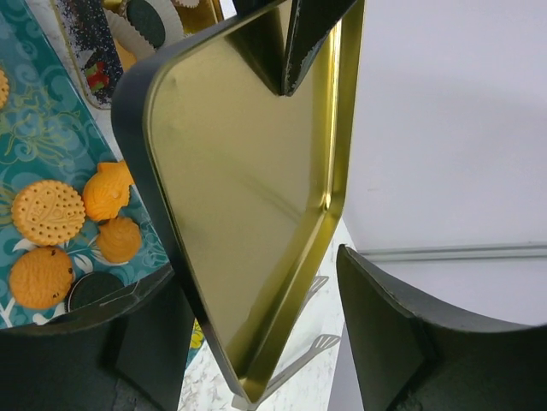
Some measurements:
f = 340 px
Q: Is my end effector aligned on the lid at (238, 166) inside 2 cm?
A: Nope
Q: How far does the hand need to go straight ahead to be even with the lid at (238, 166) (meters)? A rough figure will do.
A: Looks like 0.02 m.
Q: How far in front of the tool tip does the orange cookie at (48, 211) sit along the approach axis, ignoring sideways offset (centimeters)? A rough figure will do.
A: Something like 7 cm.
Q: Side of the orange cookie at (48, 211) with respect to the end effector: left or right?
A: For the orange cookie at (48, 211), it's left.
